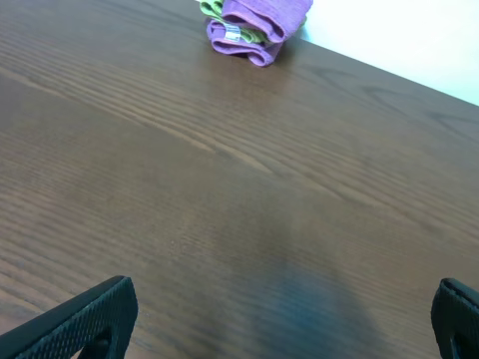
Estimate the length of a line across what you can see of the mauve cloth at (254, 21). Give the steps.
Real span ≈ 10.5 cm
Edge pixels: (226, 21), (302, 21)
Span in pixels = 302 - 226 = 76 px
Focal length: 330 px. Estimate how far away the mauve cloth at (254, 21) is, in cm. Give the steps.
Distance from the camera = focal length * real span / span in pixels = 330 * 10.5 / 76 = 45.6 cm
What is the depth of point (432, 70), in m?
0.57
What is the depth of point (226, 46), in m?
0.46
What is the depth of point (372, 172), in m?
0.37
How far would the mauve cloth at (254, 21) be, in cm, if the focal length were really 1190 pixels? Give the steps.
Distance from the camera = focal length * real span / span in pixels = 1190 * 10.5 / 76 = 164.4 cm
